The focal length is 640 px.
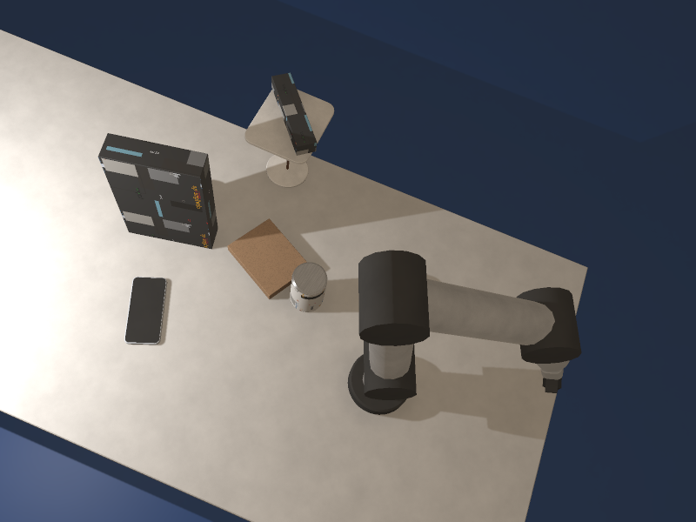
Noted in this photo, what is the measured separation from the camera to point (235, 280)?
1.422 meters

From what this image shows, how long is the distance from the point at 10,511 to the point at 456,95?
2.140m

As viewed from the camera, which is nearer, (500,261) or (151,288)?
(151,288)

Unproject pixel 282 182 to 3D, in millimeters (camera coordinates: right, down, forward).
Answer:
(-157, -189, 1534)

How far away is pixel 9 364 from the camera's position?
4.225ft

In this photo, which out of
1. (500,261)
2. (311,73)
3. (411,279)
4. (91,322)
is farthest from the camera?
(311,73)

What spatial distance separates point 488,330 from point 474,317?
4.6 centimetres

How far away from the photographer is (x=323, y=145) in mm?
2456

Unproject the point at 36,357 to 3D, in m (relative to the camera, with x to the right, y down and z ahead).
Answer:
(-0.633, 0.195, 1.300)

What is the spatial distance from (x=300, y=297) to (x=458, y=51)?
1.802m

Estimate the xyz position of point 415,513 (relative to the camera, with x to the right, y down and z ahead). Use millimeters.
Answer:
(133, 497, 1260)

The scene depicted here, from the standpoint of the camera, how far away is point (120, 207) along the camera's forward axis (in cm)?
133.7

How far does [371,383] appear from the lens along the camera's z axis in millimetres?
1190

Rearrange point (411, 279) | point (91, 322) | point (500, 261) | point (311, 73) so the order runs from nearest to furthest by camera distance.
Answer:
point (411, 279), point (91, 322), point (500, 261), point (311, 73)

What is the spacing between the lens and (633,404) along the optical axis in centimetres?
216.1

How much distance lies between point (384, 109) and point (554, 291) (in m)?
1.611

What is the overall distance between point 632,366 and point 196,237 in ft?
5.269

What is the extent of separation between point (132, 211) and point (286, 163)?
0.380 meters

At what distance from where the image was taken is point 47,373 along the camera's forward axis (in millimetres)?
1289

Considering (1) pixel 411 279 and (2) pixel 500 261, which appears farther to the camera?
(2) pixel 500 261

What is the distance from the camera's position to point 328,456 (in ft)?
4.220

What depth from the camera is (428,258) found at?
1503 mm
